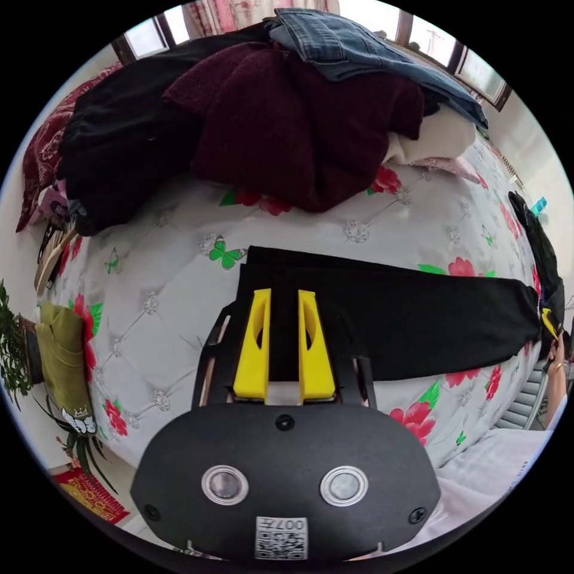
Q1. What depth does the camera see the surface at <382, 373> at?
A1. 0.162 metres.

Q2. what is distance between the surface at <382, 373> and the surface at <255, 232>
A2. 0.231 metres.

Q3. From the viewpoint of this shot, is the surface at <174, 405> under 0.4 metres away? Yes or no?
A3. Yes.

Q4. Find the depth of the surface at <399, 171>.
A4. 0.217 metres.

